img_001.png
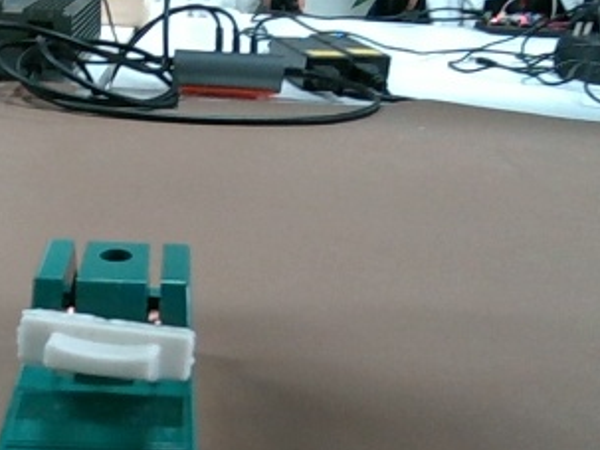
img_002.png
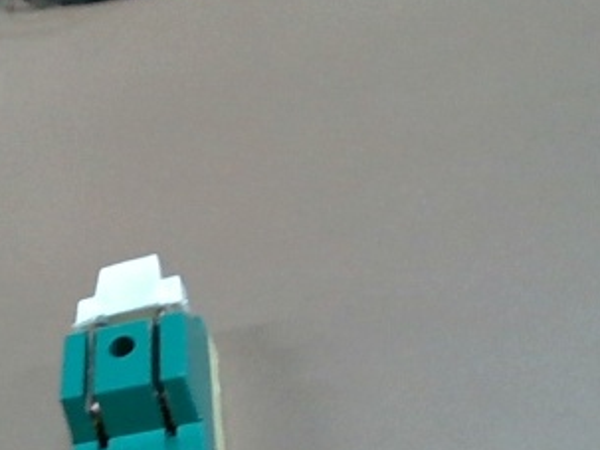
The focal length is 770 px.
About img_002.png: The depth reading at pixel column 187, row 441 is 222 millimetres.
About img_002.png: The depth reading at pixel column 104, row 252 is 343 millimetres.
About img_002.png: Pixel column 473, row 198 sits 330 millimetres from the camera.
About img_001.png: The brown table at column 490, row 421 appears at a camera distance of 239 millimetres.
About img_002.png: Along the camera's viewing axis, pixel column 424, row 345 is 277 millimetres out.
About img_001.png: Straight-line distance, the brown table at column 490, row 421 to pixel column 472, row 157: 314 millimetres.
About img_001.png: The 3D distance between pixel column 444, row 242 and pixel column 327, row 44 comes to 481 millimetres.
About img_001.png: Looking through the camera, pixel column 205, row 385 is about 237 millimetres away.
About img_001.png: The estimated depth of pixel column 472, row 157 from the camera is 532 millimetres.
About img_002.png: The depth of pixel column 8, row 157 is 415 millimetres.
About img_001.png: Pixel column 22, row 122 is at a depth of 522 millimetres.
